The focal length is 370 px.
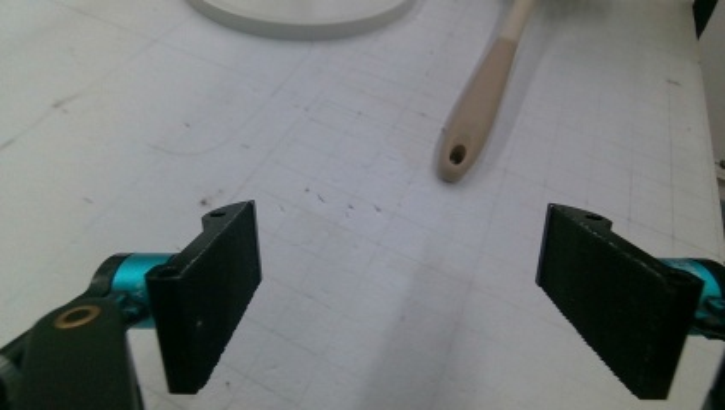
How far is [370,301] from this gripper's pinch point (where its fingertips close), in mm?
65

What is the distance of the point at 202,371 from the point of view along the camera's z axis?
7.3 centimetres

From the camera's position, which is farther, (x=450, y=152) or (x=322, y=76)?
(x=322, y=76)

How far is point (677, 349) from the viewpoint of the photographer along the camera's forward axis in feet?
0.218

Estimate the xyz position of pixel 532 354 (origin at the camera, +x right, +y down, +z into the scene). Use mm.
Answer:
(73, 65, 160)

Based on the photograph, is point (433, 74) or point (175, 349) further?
point (433, 74)

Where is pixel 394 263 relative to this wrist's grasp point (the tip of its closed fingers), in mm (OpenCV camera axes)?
(5, 21, 65)

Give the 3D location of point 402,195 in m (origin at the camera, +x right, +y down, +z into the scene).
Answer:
(0.022, -0.005, 0.202)

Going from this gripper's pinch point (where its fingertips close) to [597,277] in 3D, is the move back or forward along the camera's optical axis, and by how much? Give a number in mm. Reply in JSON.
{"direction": "back", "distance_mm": 33}

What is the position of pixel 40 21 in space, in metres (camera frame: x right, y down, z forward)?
(-0.229, -0.130, 0.262)

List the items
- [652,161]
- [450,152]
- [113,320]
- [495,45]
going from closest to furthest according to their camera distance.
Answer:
[113,320], [450,152], [652,161], [495,45]

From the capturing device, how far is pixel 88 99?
222 millimetres

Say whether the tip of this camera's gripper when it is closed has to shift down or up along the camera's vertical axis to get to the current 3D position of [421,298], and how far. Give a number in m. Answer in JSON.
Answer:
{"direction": "down", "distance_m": 0.035}

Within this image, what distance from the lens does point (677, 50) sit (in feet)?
1.023

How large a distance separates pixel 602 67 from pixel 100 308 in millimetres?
347

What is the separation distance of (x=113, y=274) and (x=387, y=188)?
0.145 metres

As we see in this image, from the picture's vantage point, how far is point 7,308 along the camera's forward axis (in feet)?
0.499

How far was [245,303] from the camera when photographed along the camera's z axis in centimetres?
9.5

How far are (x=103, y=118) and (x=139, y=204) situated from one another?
0.070 m

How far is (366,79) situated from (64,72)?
19.3 centimetres

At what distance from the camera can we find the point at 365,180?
20.5cm

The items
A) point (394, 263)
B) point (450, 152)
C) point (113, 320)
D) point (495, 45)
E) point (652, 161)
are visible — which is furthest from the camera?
point (495, 45)

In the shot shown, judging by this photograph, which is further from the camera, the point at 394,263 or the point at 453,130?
the point at 453,130

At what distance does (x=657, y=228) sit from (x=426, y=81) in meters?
0.164

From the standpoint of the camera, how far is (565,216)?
0.092 metres

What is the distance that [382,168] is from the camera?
211 millimetres

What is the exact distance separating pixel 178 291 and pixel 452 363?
0.124m
